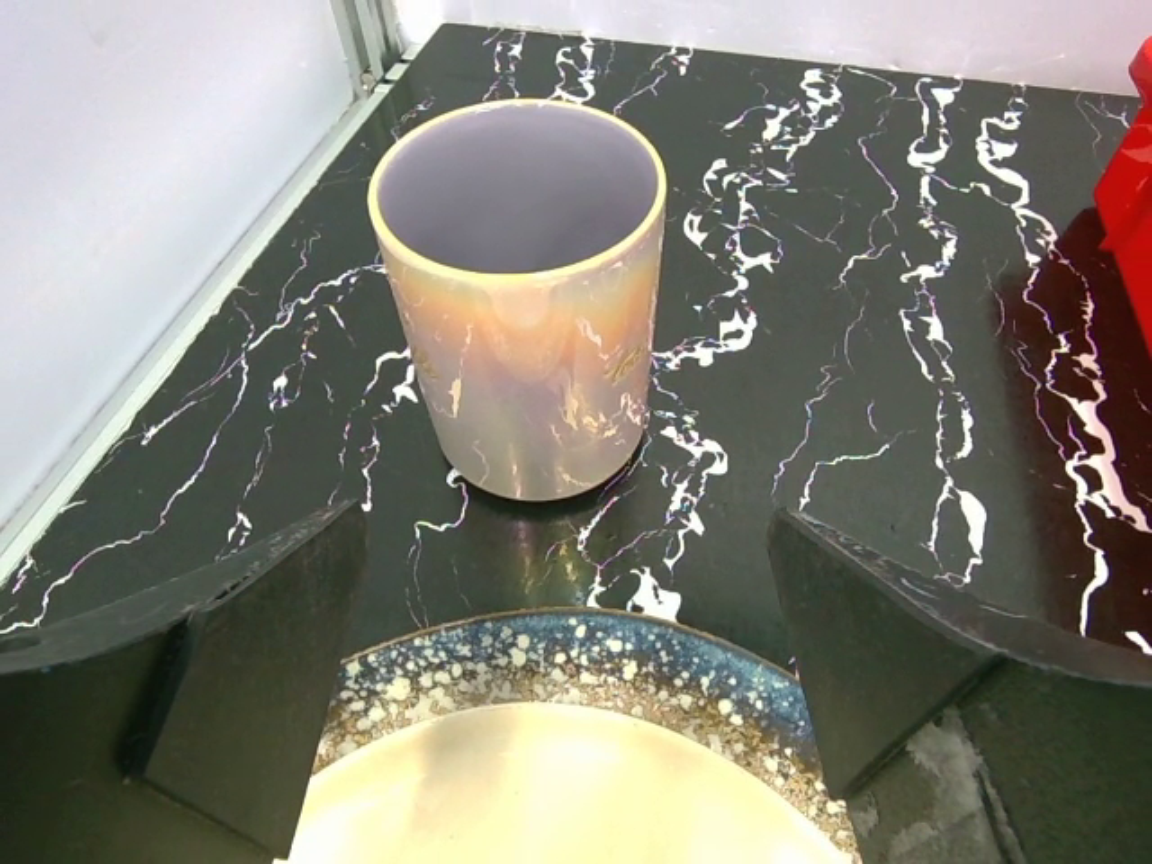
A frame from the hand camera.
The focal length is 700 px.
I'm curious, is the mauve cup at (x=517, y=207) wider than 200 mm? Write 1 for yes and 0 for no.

0

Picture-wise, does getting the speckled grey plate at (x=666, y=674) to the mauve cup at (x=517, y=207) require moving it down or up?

up

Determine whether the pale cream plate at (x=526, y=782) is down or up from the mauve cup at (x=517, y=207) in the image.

down

